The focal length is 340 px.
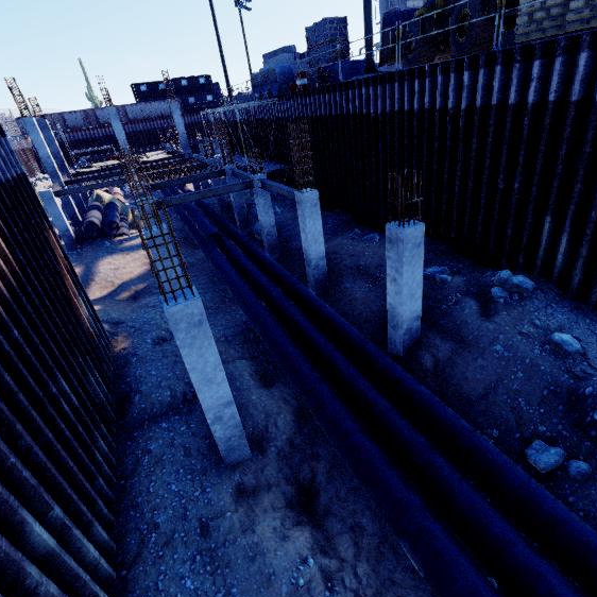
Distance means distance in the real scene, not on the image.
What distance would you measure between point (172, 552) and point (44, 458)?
9.68ft

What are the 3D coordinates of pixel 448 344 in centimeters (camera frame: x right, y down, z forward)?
(388, 118, 865)

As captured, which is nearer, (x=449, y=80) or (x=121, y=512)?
(x=121, y=512)

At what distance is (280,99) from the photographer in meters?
20.0

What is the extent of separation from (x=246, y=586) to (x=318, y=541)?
1500mm

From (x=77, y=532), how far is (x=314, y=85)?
19.9m

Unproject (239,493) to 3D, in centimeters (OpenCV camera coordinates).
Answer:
(-125, 417, 749)

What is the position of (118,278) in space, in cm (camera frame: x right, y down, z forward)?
(-992, -111, 1917)

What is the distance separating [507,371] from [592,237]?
3.87 m

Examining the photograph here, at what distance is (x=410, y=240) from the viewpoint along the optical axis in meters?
7.42

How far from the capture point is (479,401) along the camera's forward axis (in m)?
7.67

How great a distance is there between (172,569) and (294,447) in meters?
3.45

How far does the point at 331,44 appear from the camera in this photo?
15769 millimetres

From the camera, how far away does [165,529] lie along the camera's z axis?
687cm

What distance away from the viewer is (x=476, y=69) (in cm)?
907

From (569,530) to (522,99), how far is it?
923 centimetres

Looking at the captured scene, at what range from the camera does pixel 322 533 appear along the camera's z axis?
7.02m

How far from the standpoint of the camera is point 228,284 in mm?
12849

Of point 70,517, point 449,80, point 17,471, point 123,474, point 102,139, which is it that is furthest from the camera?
point 102,139

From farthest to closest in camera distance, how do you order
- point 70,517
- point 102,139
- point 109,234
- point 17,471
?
point 102,139 → point 109,234 → point 70,517 → point 17,471

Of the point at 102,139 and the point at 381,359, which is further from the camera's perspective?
the point at 102,139

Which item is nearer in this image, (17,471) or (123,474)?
(17,471)

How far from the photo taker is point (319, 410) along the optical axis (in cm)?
711
